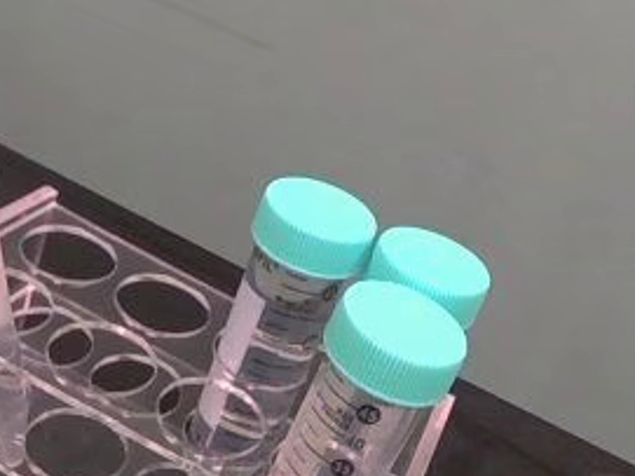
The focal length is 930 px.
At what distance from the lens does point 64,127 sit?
89.0 cm

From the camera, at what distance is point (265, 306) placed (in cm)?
26.4

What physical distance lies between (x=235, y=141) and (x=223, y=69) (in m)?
0.07

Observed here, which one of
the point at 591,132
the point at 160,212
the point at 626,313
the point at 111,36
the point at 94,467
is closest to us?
the point at 94,467

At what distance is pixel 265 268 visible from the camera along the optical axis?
260mm

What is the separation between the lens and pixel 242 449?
286 mm

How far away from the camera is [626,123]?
703 mm

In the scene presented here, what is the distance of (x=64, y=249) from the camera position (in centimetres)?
41.9

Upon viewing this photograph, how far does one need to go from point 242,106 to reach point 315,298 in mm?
576

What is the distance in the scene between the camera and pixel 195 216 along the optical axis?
88.2 centimetres

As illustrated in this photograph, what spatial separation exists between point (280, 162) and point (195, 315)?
1.414 ft

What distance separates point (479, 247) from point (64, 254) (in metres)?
0.45

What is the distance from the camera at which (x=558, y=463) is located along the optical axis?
0.39 meters

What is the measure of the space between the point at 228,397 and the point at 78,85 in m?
0.65

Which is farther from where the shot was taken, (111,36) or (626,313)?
(111,36)

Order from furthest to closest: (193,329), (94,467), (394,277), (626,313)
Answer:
(626,313) > (193,329) > (94,467) > (394,277)

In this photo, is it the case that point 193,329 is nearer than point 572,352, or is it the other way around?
point 193,329

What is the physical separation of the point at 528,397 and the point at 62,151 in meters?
0.50

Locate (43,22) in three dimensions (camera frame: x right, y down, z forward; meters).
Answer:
(-0.252, -0.199, 0.851)

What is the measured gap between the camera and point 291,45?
77.7cm

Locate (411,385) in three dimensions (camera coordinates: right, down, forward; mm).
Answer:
(22, 35, 218)

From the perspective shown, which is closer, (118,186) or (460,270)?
(460,270)

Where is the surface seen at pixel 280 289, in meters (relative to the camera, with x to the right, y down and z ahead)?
(-0.010, 0.014, 0.259)
